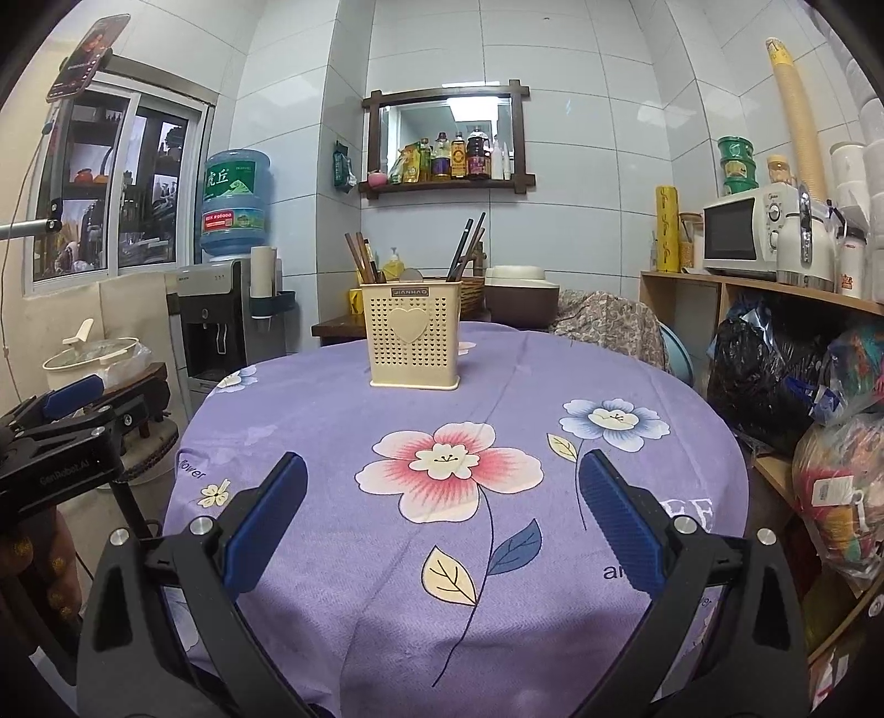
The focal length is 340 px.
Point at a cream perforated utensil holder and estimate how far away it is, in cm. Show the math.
Position in the image: (412, 320)
Endpoints: (367, 335), (457, 335)
Span in pixels = 457 - 367 = 90 px
Real span ~ 13.2 cm
Depth = focal length * real span / span in pixels = 340 * 13.2 / 90 = 49.9 cm
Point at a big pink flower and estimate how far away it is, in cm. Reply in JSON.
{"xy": [437, 472], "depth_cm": 29.2}
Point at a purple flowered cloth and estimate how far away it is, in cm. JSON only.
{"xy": [437, 576], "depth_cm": 17.6}
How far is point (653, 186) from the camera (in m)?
1.193
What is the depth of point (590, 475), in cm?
10.4
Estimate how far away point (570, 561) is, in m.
0.180
